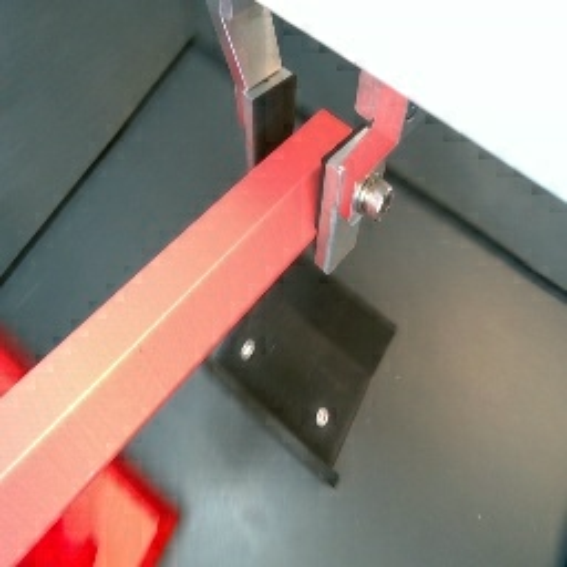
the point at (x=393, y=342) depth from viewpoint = 31 centimeters
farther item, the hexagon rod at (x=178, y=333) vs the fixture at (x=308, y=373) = the fixture
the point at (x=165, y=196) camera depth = 36 centimeters
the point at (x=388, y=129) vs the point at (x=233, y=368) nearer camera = the point at (x=388, y=129)
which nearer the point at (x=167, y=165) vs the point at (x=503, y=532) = the point at (x=503, y=532)
